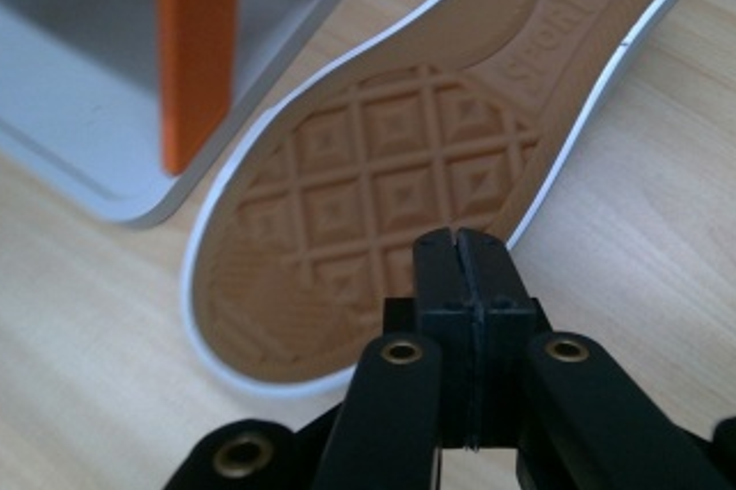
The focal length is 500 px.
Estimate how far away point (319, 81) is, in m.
0.162
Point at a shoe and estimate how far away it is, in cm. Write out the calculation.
Position in the image: (416, 143)
Edges: (362, 48), (517, 236)
Size in pixels = sqrt((517 - 362)^2 + (236 - 48)^2) = 244 px
Real size ≈ 7.8 cm
Depth = focal length * real size / size in pixels = 500 * 7.8 / 244 = 16.0 cm
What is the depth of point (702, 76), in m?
0.227
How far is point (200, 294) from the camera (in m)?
0.172
